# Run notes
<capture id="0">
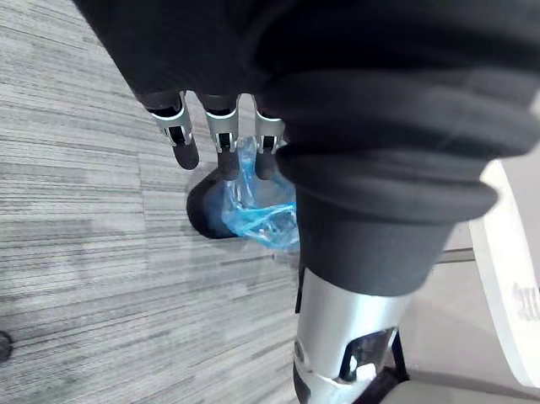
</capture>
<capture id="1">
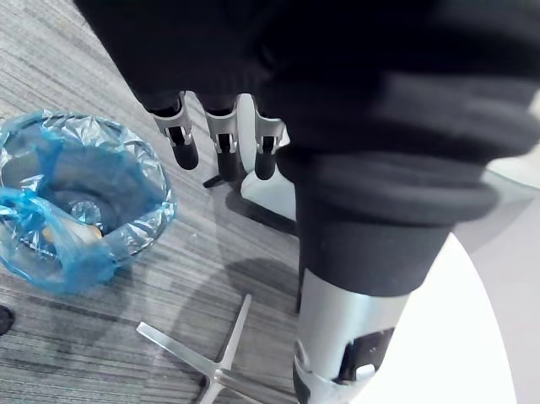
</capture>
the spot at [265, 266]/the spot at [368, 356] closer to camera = the spot at [368, 356]
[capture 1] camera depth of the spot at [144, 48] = 6.4 centimetres
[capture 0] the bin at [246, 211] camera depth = 50.9 centimetres
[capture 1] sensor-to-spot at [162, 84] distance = 7.8 centimetres
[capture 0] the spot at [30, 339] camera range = 43.0 centimetres
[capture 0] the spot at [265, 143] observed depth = 15.7 centimetres
